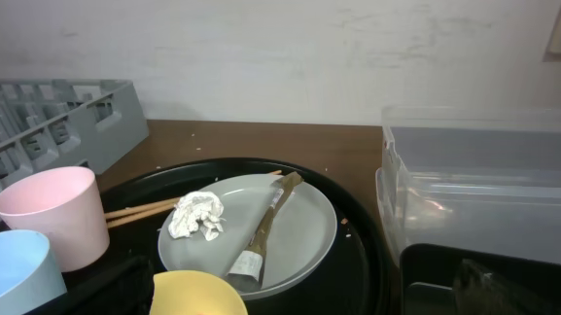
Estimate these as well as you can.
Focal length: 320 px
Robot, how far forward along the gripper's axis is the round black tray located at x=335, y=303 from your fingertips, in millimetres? Approximately 125 millimetres.
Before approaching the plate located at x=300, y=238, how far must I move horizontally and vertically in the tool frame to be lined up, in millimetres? Left 2 millimetres, down 150 millimetres.
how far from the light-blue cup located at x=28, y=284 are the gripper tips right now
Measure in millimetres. Approximately 213 millimetres.
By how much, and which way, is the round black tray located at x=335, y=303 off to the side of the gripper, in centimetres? Right 2.9 centimetres.
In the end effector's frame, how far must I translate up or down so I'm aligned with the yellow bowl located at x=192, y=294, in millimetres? Down 131 millimetres.
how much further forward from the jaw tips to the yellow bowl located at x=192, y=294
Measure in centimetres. Approximately 11.0 centimetres.
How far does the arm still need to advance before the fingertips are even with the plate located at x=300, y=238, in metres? Approximately 0.204 metres.
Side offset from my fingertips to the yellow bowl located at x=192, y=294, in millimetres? Left 87 millimetres.
